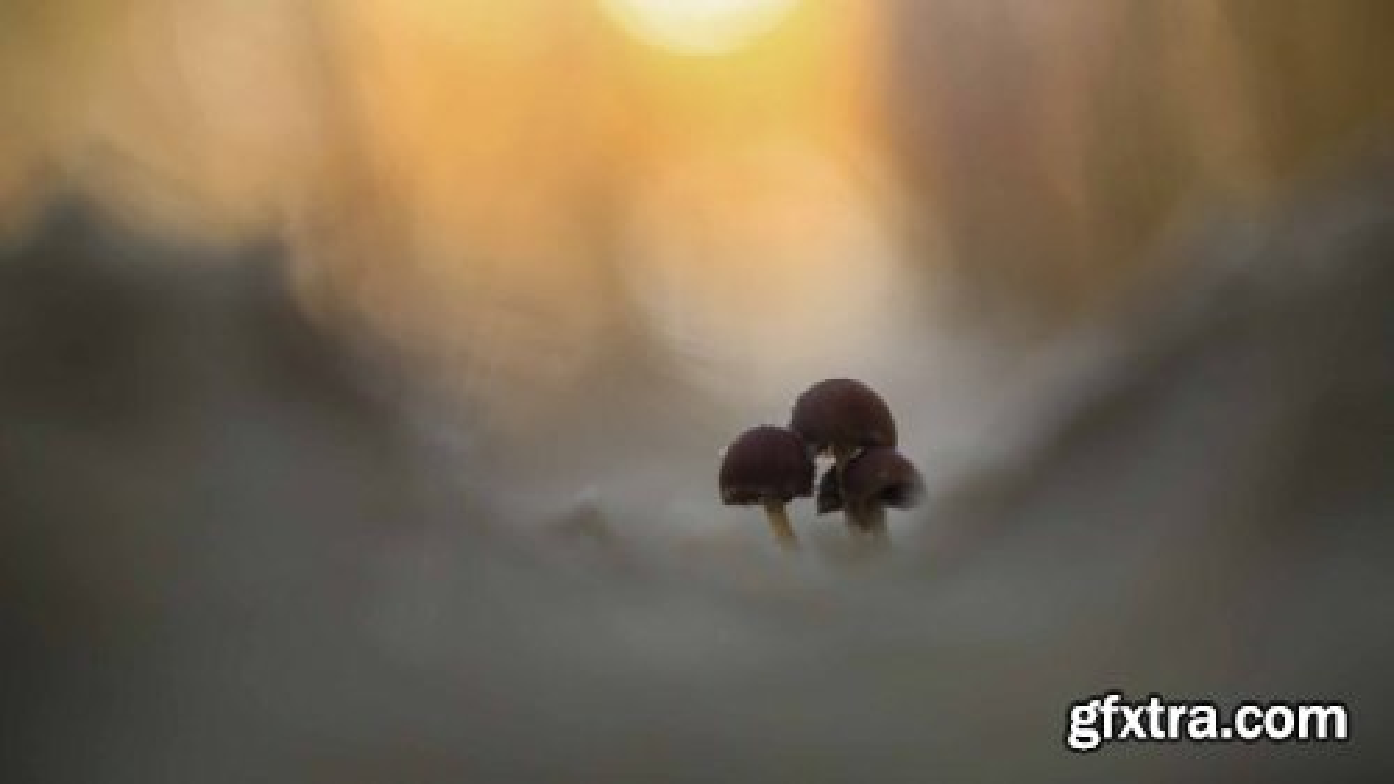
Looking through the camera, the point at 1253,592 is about 15.5 inches away.
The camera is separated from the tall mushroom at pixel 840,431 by 15.7 inches.
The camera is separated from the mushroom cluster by 15.7 inches.
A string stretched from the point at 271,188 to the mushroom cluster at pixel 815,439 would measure 3.8 inches.
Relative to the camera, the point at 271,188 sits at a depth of 16.2 inches.
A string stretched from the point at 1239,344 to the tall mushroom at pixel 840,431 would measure 2.5 inches.
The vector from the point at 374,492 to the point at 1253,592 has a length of 5.5 inches.
